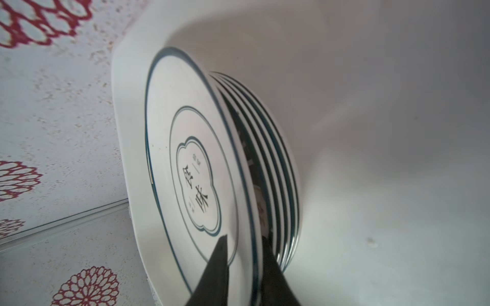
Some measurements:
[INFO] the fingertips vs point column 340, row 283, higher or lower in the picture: higher
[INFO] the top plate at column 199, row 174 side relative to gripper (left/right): left
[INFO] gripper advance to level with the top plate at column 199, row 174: 2.0 inches
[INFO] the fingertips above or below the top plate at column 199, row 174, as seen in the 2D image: below
